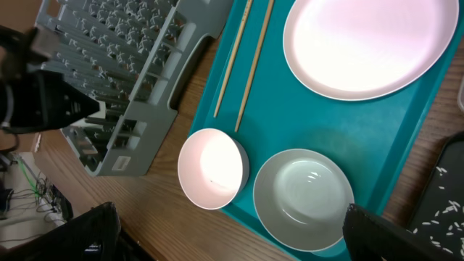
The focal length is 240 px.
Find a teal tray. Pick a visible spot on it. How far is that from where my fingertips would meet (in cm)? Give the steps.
Where the fingertips would meet: at (229, 216), depth: about 9.5 cm
Teal tray: at (363, 133), depth: about 29.4 cm
Forward = object depth - fingertip depth = 29.4 - 9.5 = 19.9 cm
Right of the fingertips: about 16.8 cm
Down from the fingertips: about -3.0 cm
Distance = sqrt(forward^2 + right^2 + down^2) = sqrt(19.9^2 + 16.8^2 + (-3.0)^2) = 26.2 cm
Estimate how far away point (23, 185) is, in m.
2.407
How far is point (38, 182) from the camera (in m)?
2.250
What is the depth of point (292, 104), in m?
0.344
